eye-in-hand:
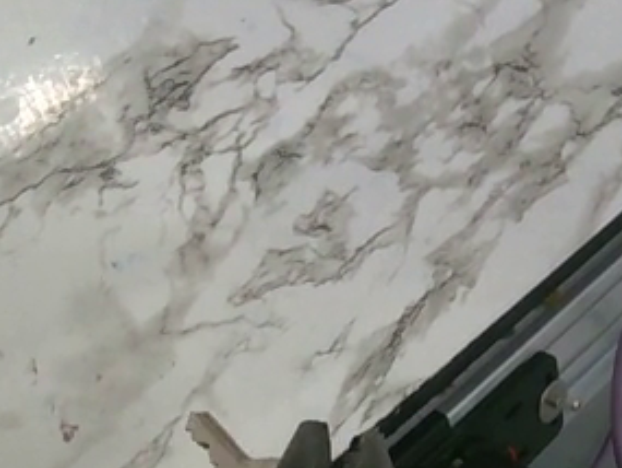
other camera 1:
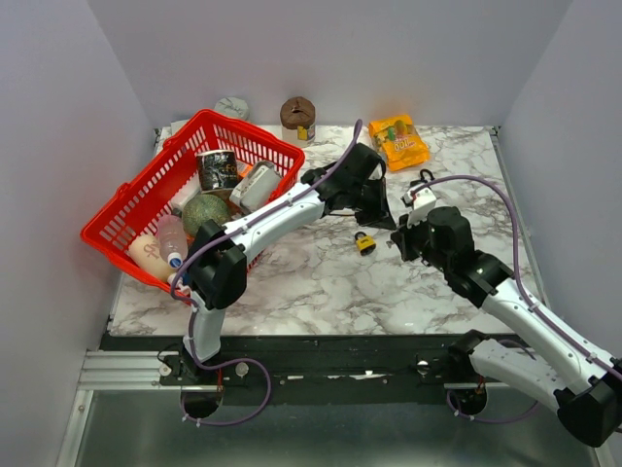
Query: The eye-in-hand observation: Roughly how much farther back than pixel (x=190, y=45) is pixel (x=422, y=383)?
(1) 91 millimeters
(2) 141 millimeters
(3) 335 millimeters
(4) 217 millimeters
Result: 2
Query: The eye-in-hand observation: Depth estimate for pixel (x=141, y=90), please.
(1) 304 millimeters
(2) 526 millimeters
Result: 1
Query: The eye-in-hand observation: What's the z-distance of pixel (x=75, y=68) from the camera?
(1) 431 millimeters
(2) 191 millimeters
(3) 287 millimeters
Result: 3
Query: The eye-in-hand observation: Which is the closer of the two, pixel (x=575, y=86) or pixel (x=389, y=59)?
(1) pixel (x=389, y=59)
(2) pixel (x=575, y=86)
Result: 1
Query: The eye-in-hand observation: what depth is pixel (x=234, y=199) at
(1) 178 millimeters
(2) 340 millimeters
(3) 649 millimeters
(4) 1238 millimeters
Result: 2
